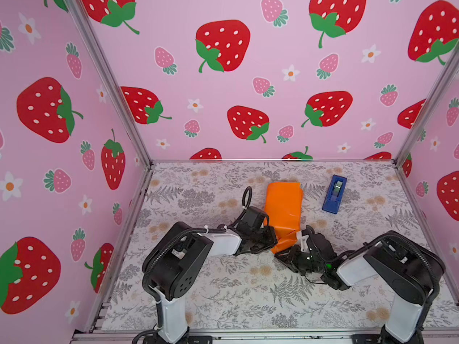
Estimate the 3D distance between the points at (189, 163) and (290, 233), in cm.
60.1
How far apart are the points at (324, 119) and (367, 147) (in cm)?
27.3
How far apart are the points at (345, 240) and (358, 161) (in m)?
0.444
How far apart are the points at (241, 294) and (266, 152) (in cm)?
64.8
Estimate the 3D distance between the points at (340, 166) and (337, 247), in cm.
42.7
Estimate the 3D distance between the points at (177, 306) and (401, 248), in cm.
50.2
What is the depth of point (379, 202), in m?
1.095
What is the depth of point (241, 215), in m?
0.813
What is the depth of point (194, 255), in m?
0.514
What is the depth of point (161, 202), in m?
1.097
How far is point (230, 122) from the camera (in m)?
1.131
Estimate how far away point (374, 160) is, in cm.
128.5
